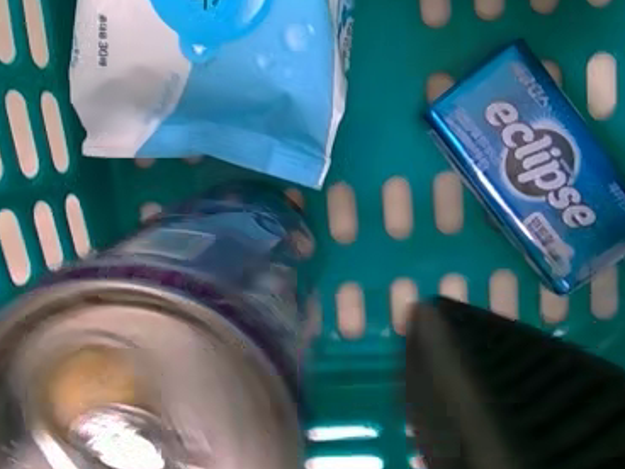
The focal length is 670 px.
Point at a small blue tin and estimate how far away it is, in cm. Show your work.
Pixel: (512, 135)
Opposite edges: (469, 77), (610, 264)
Apparent span = sqrt((610 - 469)**2 + (264 - 77)**2) = 234 px
Physical span ~ 7.5 cm
Depth = focal length * physical span / apparent span = 670 * 7.5 / 234 = 21.5 cm
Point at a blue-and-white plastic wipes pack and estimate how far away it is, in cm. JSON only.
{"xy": [214, 21], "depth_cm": 18.7}
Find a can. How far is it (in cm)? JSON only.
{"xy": [128, 444], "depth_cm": 10.3}
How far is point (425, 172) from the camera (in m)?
0.235
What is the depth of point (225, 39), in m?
0.188
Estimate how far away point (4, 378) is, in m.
0.103
